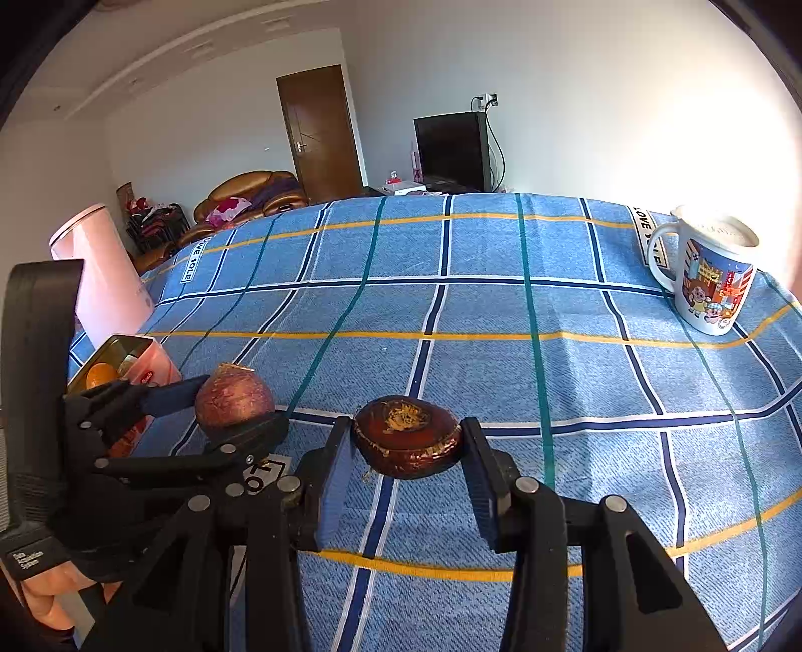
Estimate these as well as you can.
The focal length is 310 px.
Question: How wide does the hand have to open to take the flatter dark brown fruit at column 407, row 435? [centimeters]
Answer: 4 centimeters

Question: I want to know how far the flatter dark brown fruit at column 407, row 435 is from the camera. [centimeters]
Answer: 10 centimeters

